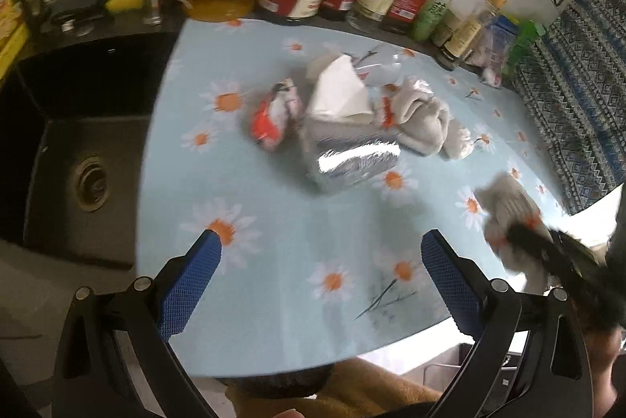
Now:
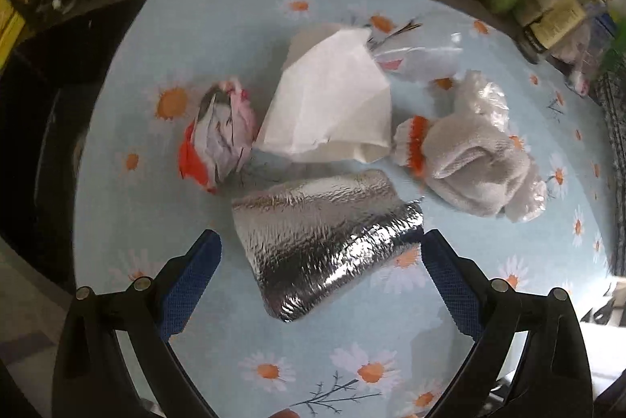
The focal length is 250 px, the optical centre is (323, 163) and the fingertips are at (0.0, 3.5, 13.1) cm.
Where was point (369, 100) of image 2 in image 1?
[358, 91]
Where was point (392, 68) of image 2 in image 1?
[362, 78]
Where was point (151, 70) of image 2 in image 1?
[204, 81]
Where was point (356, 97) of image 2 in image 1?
[351, 90]
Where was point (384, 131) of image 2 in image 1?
[369, 106]
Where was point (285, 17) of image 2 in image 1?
[290, 54]
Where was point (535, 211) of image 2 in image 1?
[468, 147]
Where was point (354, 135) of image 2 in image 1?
[354, 108]
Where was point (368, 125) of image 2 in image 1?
[360, 103]
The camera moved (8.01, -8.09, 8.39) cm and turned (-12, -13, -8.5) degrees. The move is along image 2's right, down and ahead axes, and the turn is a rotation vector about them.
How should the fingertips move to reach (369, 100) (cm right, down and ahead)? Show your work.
Match in image 1: (358, 91)
Lens distortion: small
Without the rotation = (358, 91) rotated by (12, 13, 8.5) degrees = (442, 34)
Parallax in x = 442 - 369 = 73 px
Pixels from centre = 442 - 323 = 119 px
Depth = (focal length × move right - pixels from centre × move ahead) / parallax = (250 × 8.01 - 119 × 8.39) / 73 = (2002.5 - 998.41) / 73 = 1004.09 / 73 = 13.8 cm
Right of the camera ≈ 2.6 cm
Down from the camera ≈ -3.6 cm
From the fingertips = (right, down, depth) - fingertips = (2.6, -3.6, 13.8) - (0.0, 3.5, 13.1) = (2.6, -7.1, 0.7) cm
Is that point where the fingertips would close? no
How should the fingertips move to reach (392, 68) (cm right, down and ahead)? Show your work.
Match in image 1: (362, 78)
Lens distortion: small
Without the rotation = (362, 78) rotated by (12, 13, 8.5) degrees = (450, 18)
Parallax in x = 450 - 392 = 58 px
Pixels from centre = 450 - 323 = 127 px
Depth = (focal length × move right - pixels from centre × move ahead) / parallax = (250 × 8.01 - 127 × 8.39) / 58 = (2002.5 - 1065.53) / 58 = 936.97 / 58 = 16.2 cm
Right of the camera ≈ 4.9 cm
Down from the camera ≈ -6.7 cm
From the fingertips = (right, down, depth) - fingertips = (4.9, -6.7, 16.2) - (0.0, 3.5, 13.1) = (4.9, -10.2, 3.1) cm
Is that point where the fingertips would close? no
